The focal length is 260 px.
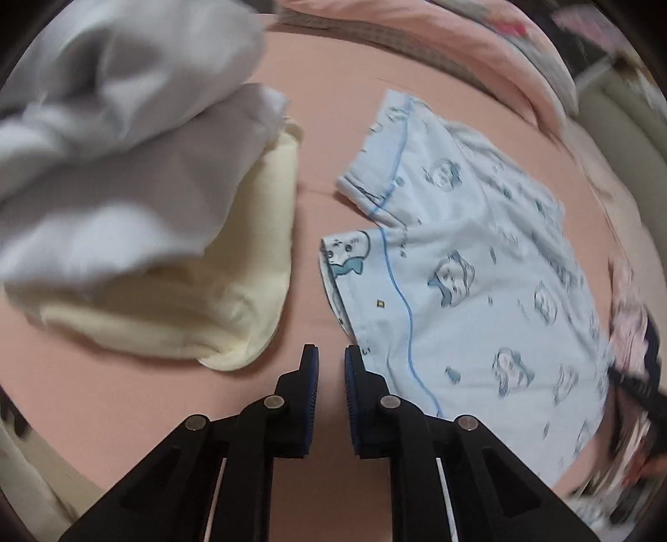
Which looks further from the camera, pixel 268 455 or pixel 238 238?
pixel 238 238

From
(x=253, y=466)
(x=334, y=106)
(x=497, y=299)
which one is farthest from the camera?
(x=334, y=106)

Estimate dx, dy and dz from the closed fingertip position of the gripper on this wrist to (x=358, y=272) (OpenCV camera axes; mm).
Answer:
(16, -41, 10)

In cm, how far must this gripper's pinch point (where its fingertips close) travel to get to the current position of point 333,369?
1.2

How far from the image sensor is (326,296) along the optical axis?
0.498 ft

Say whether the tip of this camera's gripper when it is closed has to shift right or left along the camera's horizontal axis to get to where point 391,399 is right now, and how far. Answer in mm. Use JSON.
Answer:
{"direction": "right", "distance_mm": 20}

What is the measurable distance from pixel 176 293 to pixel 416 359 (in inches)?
4.87

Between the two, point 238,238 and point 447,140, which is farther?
point 447,140

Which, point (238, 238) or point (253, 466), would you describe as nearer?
point (253, 466)

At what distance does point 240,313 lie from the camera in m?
0.106

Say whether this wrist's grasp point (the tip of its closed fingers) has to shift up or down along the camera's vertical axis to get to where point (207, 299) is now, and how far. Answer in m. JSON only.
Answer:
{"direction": "up", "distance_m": 0.029}

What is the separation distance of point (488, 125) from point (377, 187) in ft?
1.226

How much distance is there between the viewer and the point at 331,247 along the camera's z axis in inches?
5.48

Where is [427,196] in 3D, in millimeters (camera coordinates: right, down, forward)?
(77, -70, 185)

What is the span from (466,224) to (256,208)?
0.140 meters

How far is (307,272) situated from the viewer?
157mm

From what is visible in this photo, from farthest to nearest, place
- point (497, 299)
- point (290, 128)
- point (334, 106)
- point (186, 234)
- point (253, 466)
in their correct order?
point (334, 106) > point (497, 299) > point (290, 128) > point (186, 234) > point (253, 466)

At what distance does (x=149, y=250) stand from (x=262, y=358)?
0.283ft

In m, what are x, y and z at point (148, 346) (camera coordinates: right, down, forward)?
(-0.081, 0.027, 0.092)

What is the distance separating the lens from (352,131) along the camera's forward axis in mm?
231

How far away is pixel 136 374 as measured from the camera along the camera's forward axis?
0.111 m

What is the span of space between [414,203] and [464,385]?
133mm

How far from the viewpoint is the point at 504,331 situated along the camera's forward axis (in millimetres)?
153

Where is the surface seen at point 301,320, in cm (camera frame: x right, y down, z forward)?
(-1.6, 2.0, 14.4)

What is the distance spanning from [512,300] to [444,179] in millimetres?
114

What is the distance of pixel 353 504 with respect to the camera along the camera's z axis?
0.104 m

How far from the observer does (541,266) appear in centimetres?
19.0
